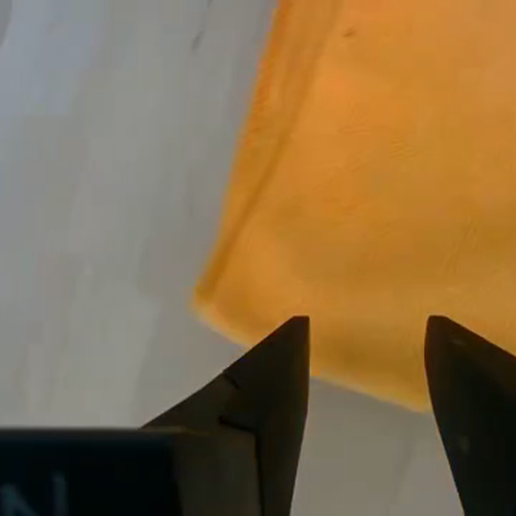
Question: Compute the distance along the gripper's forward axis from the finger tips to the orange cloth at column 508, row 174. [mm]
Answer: 44 millimetres.

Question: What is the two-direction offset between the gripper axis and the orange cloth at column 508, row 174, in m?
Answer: The gripper should go 0.04 metres right and 0.03 metres up.

